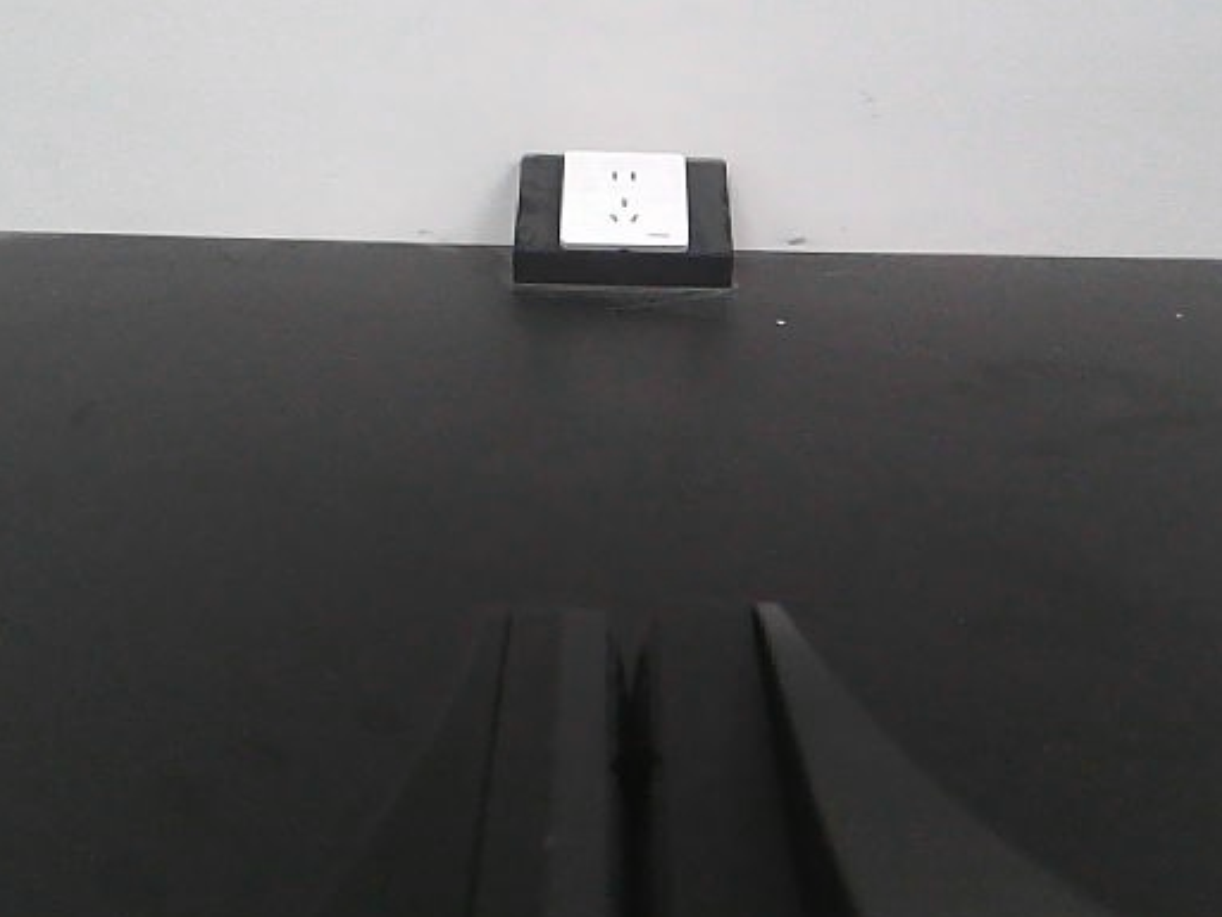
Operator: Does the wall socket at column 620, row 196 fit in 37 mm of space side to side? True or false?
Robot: false
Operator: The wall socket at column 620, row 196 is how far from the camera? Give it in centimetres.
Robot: 80.5
